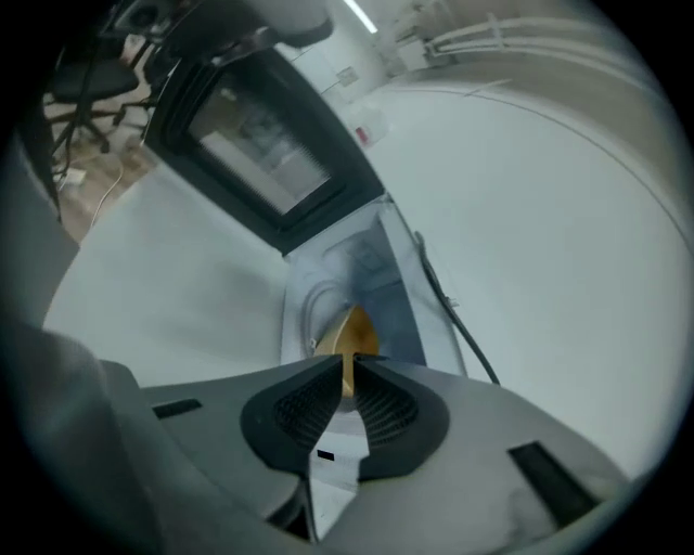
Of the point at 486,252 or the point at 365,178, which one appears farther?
the point at 486,252

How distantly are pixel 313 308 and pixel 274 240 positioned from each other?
15.6 centimetres

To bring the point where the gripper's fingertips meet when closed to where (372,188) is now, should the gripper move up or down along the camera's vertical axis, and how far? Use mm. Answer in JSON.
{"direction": "up", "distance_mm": 187}

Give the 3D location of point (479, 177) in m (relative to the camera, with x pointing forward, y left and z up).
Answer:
(0.521, -0.566, 0.422)

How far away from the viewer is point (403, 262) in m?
0.188

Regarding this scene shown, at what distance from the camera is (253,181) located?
0.224m

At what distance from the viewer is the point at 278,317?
27.6cm

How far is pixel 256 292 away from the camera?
0.847 feet

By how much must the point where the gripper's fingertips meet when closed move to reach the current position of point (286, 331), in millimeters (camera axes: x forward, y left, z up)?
(159, 97, -43)

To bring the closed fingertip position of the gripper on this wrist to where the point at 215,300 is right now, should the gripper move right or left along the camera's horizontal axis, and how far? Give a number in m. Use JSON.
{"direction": "left", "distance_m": 0.183}

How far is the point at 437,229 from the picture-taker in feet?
1.794

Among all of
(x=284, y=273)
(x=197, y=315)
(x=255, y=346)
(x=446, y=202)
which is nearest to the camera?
(x=197, y=315)

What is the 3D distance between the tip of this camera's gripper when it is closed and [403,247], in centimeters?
14.8

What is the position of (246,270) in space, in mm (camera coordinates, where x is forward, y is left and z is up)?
(257, 174, 9)

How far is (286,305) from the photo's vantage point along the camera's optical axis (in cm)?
29.2

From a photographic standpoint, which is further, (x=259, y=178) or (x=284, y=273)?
(x=284, y=273)

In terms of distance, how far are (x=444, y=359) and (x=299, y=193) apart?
0.969 feet

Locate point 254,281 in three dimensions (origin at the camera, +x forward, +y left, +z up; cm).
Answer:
(26.2, 16.2, -0.9)

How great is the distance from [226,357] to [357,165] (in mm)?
323

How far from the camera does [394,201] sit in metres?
0.234

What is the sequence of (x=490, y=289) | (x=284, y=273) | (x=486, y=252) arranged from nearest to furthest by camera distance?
(x=284, y=273) → (x=490, y=289) → (x=486, y=252)

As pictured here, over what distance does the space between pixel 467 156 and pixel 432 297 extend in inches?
36.13

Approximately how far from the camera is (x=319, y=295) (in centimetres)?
34.8

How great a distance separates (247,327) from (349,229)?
0.236 meters

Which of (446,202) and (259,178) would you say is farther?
(446,202)

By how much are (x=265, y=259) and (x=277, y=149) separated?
0.193m

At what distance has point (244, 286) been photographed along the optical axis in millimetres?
243
